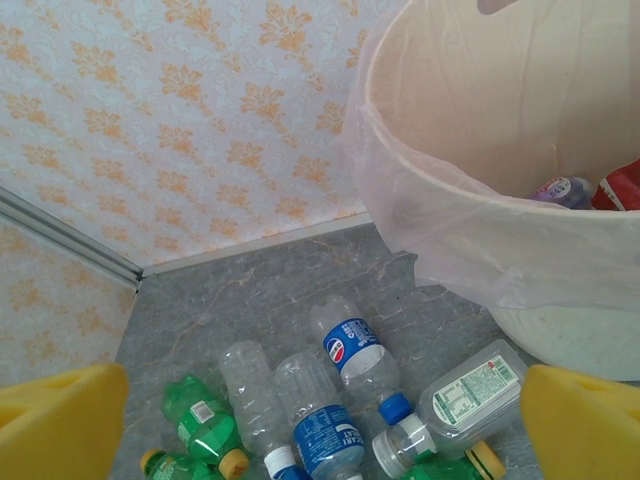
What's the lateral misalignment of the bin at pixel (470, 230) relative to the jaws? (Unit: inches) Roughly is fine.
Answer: right 3
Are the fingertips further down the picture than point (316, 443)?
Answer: No.
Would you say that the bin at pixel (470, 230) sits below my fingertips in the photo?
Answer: No.
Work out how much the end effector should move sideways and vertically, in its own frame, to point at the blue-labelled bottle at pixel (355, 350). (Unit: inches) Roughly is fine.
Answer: right 1 / down 9
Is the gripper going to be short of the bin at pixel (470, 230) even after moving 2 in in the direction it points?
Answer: Yes.
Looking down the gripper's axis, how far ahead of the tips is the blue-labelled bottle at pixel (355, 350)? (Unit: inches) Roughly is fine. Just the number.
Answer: 10
